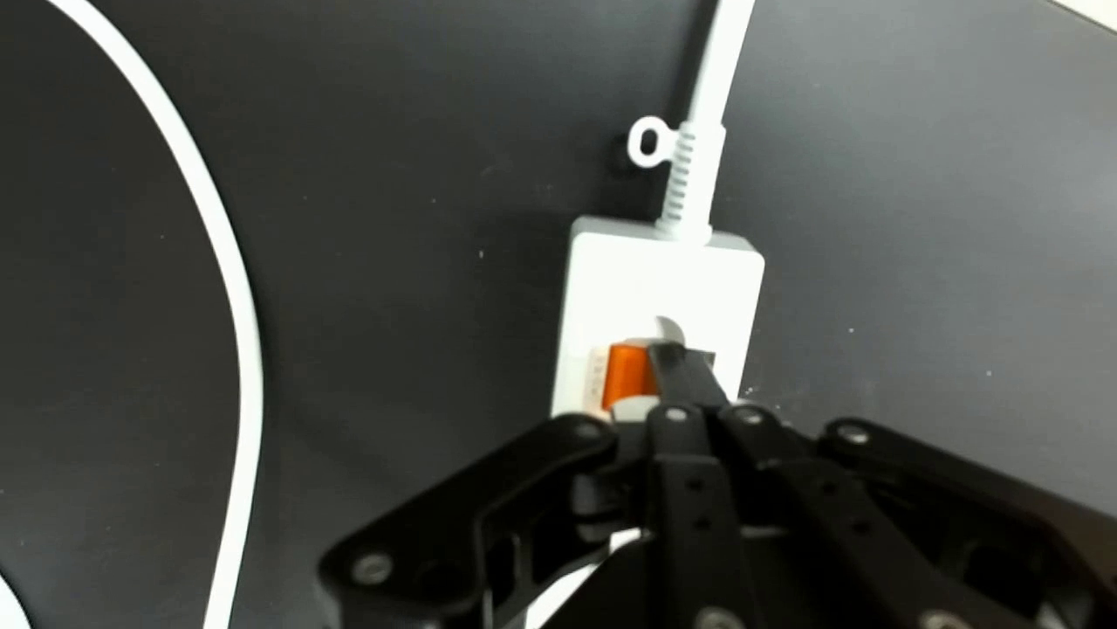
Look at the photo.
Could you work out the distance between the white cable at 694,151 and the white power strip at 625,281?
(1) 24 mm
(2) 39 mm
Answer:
2
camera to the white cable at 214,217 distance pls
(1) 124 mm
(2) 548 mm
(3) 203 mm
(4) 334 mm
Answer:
3
